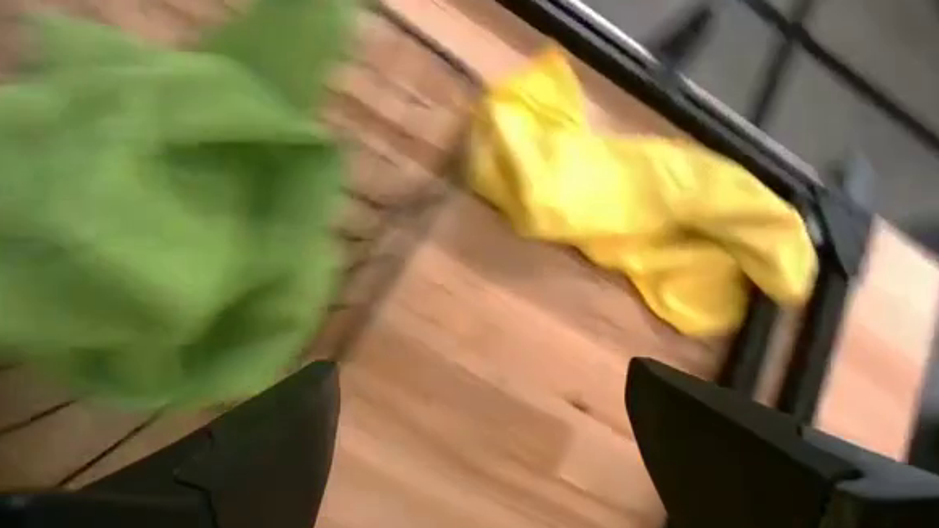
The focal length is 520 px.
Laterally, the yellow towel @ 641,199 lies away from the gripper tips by 12.8 centimeters right.
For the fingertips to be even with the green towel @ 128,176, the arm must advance 10.9 centimeters.
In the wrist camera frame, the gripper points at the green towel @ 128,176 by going up.
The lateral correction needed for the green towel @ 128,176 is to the left.
